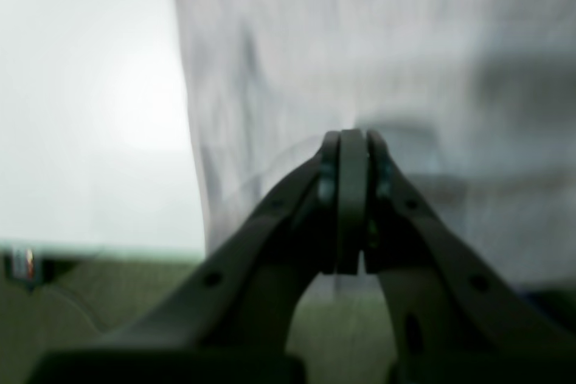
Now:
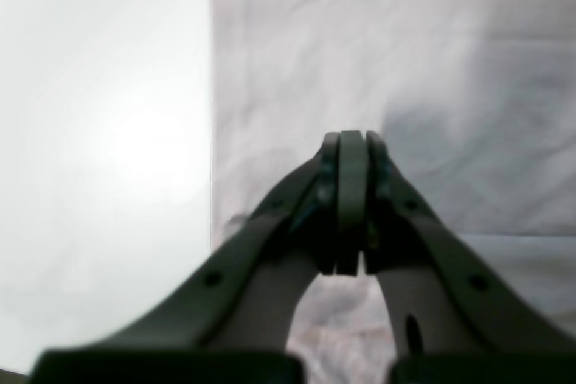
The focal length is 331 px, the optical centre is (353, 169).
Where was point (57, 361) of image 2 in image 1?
on the gripper
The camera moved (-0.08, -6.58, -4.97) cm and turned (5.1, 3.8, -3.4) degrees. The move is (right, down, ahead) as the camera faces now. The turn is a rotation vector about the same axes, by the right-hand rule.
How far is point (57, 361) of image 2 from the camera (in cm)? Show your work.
Match in image 1: it moves with the camera, so can't triangulate
Estimated depth: about 3.9 cm
